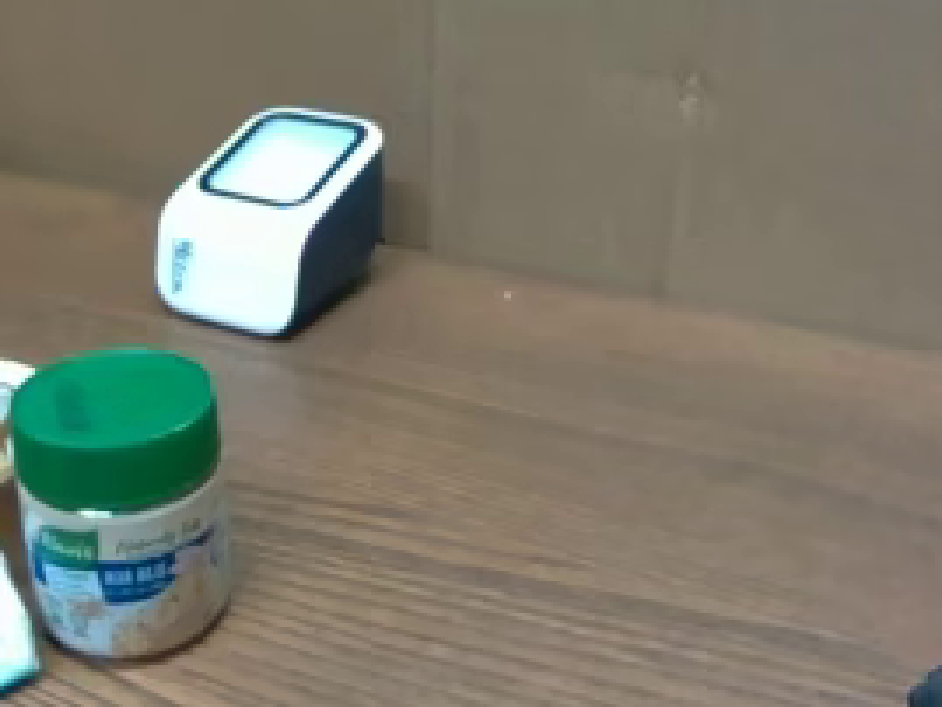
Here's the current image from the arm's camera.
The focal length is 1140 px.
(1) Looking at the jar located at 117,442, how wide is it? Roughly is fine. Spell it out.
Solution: sixty-three millimetres
